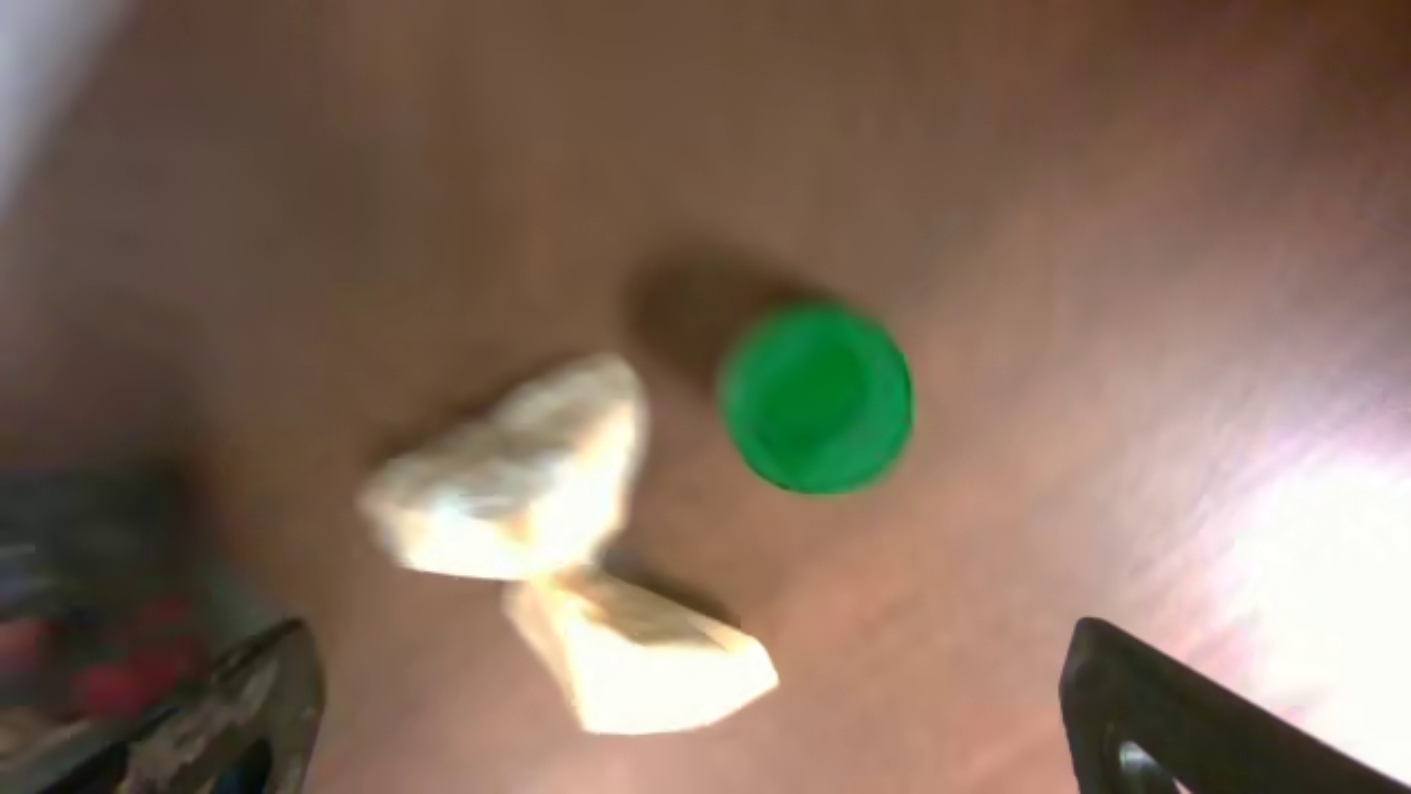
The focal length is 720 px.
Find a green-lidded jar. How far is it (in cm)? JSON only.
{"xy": [816, 398], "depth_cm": 24.9}
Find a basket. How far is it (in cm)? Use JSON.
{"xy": [89, 596], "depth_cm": 35.0}
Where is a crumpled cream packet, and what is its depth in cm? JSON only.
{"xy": [554, 541], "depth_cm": 30.3}
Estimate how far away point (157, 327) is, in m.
0.409
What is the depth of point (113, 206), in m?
0.404
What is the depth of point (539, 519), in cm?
29.8
